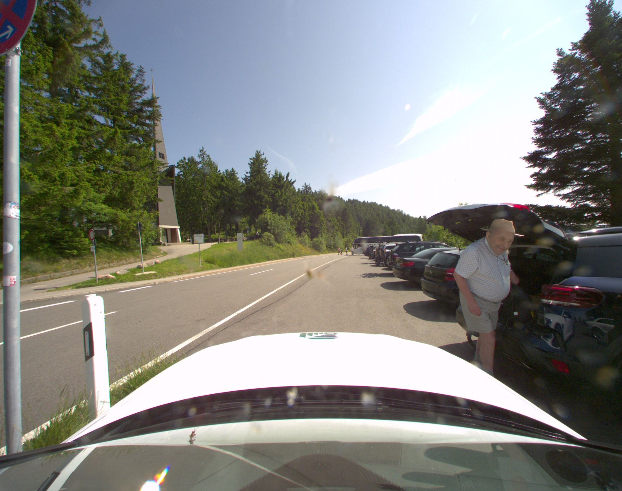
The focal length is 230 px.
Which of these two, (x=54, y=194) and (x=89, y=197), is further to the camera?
(x=89, y=197)

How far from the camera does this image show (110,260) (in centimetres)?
1831

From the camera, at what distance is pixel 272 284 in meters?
9.59

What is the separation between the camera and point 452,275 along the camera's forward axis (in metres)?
2.48

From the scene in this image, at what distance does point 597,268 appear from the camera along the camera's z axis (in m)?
3.15

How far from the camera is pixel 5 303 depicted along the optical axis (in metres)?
8.50

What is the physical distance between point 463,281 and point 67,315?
8.68 metres

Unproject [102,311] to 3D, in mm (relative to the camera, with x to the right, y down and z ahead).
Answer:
(-5661, 1762, 6184)

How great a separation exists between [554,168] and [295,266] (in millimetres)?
15992

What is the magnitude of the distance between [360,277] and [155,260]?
19052 millimetres

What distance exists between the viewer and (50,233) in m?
15.0

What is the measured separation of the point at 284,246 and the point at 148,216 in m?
25.0

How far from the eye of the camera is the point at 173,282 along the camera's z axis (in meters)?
12.5

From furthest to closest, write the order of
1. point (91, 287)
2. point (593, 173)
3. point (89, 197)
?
point (89, 197) → point (91, 287) → point (593, 173)

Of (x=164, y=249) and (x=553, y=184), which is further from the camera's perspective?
(x=164, y=249)

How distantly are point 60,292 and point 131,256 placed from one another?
11.2 m

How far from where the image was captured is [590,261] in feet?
10.4

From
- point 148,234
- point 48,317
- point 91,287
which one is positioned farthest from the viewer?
point 148,234

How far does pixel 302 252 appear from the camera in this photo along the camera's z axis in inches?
1983

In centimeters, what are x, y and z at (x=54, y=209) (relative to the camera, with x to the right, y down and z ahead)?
(-1672, -219, 1491)

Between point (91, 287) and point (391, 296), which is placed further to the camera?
point (91, 287)

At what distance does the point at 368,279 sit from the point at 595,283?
8141 mm

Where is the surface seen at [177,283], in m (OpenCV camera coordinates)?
(-6.94, 1.96, 11.76)
